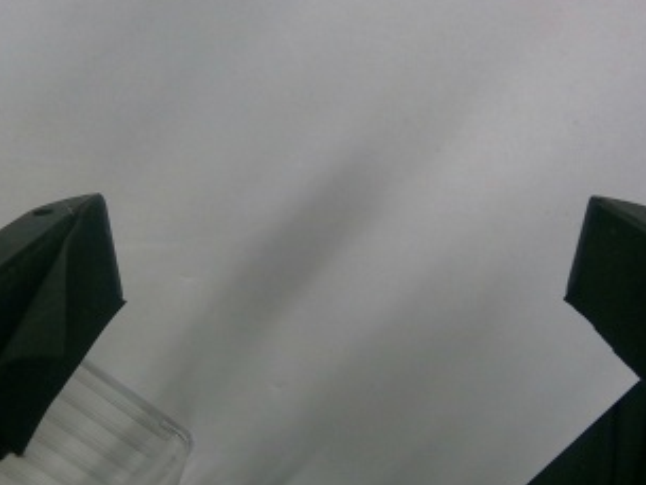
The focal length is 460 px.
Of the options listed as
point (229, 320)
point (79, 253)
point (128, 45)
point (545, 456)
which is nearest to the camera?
point (79, 253)

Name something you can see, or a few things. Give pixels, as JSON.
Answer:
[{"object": "ribbed clear plastic tray", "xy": [102, 439]}]

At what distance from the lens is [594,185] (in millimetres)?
175

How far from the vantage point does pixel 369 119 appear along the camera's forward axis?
6.46 inches

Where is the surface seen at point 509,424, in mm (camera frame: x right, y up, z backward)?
(78, -77, -193)

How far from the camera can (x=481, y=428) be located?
0.632 ft

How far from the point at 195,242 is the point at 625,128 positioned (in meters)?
0.17

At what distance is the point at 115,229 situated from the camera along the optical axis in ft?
0.54

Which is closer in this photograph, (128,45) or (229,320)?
(128,45)

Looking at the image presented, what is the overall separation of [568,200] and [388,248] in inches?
2.83

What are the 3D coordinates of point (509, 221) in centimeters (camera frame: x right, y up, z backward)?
(7.1, 0.8, -17.5)

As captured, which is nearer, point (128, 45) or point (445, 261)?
point (128, 45)

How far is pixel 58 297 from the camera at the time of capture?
0.234ft

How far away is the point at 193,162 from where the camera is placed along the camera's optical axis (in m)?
0.16

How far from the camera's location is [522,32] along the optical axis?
161mm

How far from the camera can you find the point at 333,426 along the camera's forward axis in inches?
7.41

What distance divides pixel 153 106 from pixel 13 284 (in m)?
0.11

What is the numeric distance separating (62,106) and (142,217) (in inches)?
1.79
